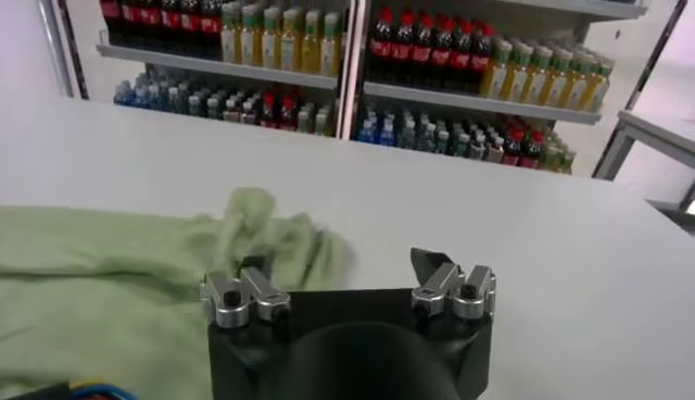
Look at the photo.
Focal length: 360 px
How far off is the point at column 514, row 19 from whoever took this picture? Answer: Around 1.5 m.
the depth at the point at column 400, row 111? Answer: Around 1.5 m.
How far off is the point at column 242, row 201 from the point at column 656, row 321? Answer: Around 0.4 m.
What's the camera's distance to the point at column 242, row 201? Answer: Around 0.4 m.
